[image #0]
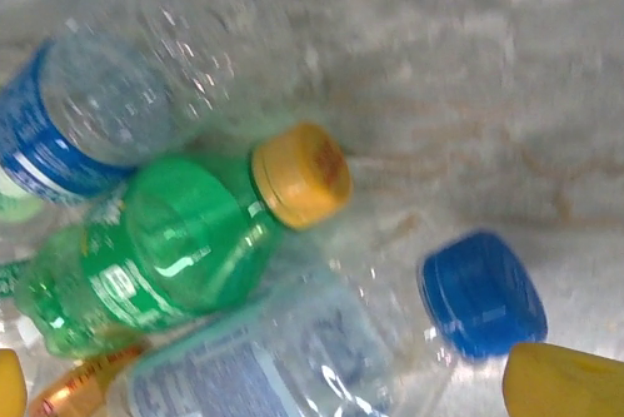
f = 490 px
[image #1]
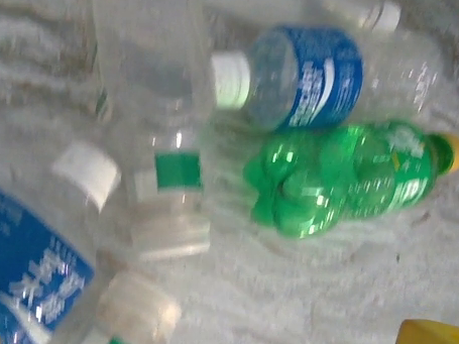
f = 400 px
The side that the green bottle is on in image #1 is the right.
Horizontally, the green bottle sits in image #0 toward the left.
